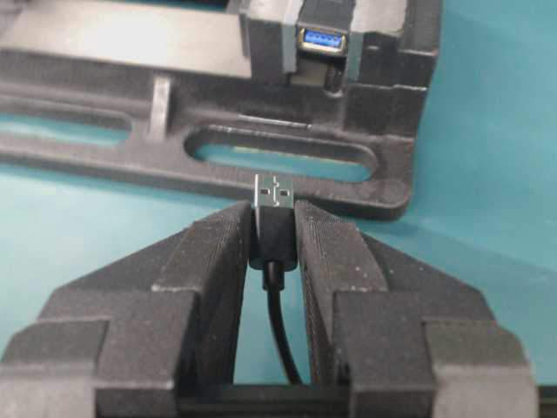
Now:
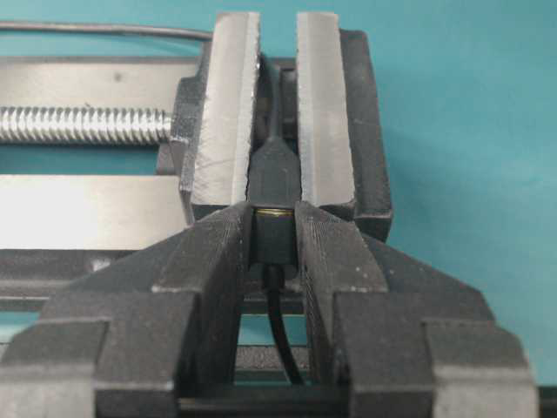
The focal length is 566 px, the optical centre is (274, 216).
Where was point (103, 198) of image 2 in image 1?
[171, 27]
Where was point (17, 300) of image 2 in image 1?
[87, 111]
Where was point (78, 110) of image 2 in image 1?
out of view
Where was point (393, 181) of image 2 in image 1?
[453, 58]
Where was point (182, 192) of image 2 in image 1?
[240, 16]
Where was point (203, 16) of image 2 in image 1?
out of view
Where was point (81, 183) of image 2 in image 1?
[153, 13]
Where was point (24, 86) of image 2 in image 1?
out of view
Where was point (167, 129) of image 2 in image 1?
out of view
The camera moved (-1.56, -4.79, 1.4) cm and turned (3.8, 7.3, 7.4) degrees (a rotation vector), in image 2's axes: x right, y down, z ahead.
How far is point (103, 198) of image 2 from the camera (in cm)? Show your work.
Same point in image 1: (171, 27)
Lens distortion: small
Without the rotation = (171, 27) rotated by (-3.8, -7.3, -7.4) degrees = (75, 82)
Disparity in y = 82 - 198 = -116 px
Pixels from centre = 82 - 216 = -134 px
Depth = (focal length × move down - pixels from centre × move ahead) / disparity = (566 × (-4.79) - (-134) × 1.4) / (-116) = (-2711.14 - (-187.6)) / (-116) = -2523.54 / (-116) = 21.8 cm
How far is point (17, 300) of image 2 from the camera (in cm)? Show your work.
Same point in image 1: (87, 111)
Lens distortion: small
Without the rotation = (87, 111) rotated by (-3.8, -7.3, -7.4) degrees = (-5, 176)
Disparity in y = 176 - 300 = -124 px
Pixels from centre = 176 - 216 = -40 px
Depth = (focal length × move down - pixels from centre × move ahead) / disparity = (566 × (-4.79) - (-40) × 1.4) / (-124) = (-2711.14 - (-56)) / (-124) = -2655.14 / (-124) = 21.4 cm
